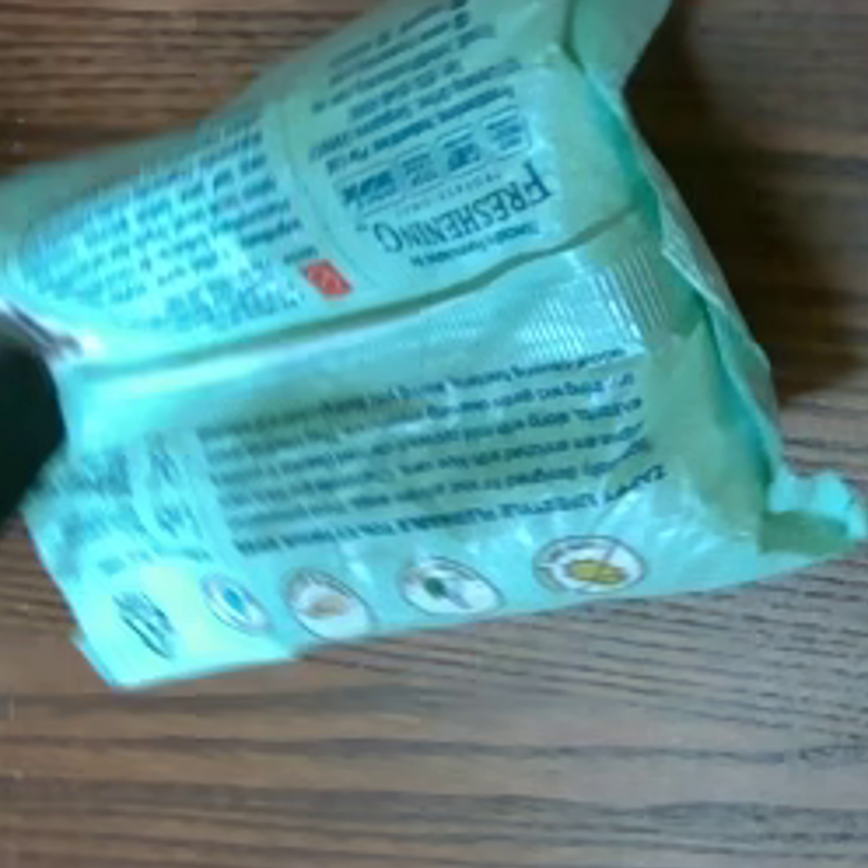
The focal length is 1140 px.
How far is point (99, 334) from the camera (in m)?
0.15
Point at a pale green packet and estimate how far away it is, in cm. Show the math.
Location: (365, 295)
Edge pixels: (261, 79), (418, 628)
Apparent span = √((418 − 261)² + (628 − 79)²) = 571 px
True span ≈ 6.8 cm
Depth = focal length × true span / apparent span = 1140 × 6.8 / 571 = 13.6 cm
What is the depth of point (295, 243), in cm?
12.6
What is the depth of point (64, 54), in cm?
14.8
